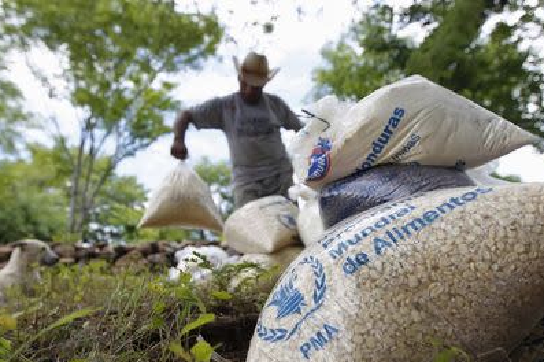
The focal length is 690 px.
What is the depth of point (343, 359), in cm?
236.2
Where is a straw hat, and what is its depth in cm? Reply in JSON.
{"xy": [254, 70], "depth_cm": 467.4}
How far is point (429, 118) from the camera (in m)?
3.013
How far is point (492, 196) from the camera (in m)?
2.497
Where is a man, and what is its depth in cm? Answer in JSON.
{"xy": [247, 132], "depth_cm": 476.6}
